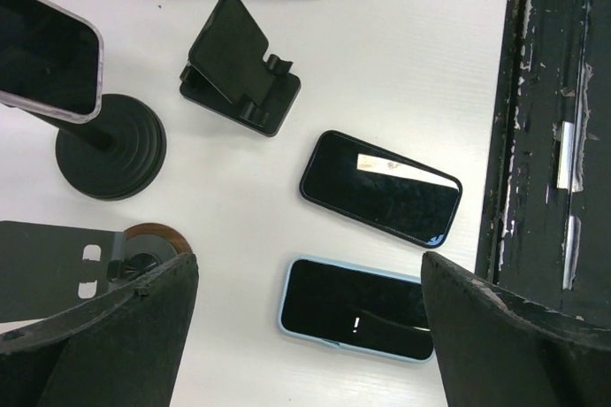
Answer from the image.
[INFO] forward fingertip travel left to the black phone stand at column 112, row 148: 21.7 centimetres.
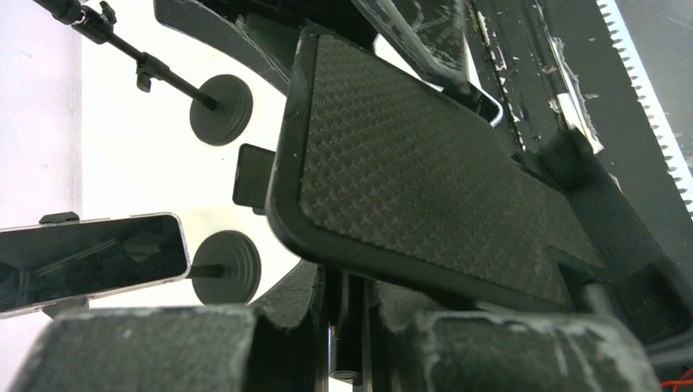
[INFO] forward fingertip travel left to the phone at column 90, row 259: 7.7 centimetres.
